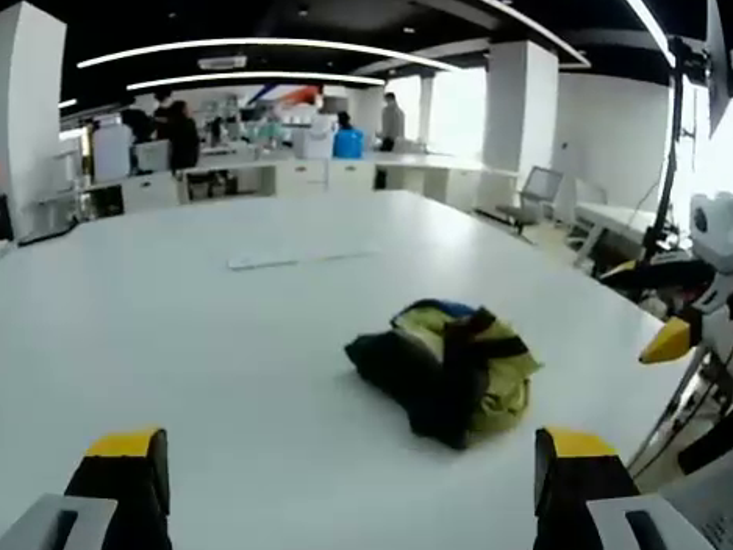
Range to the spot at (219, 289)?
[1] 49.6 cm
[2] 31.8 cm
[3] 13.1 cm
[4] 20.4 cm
1
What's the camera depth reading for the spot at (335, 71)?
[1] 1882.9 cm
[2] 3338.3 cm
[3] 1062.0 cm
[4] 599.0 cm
4
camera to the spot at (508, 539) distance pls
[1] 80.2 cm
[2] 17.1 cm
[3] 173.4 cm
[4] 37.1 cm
2
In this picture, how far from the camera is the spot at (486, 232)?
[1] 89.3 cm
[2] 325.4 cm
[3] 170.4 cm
1
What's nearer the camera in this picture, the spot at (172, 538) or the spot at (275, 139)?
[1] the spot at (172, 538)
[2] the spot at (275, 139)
1
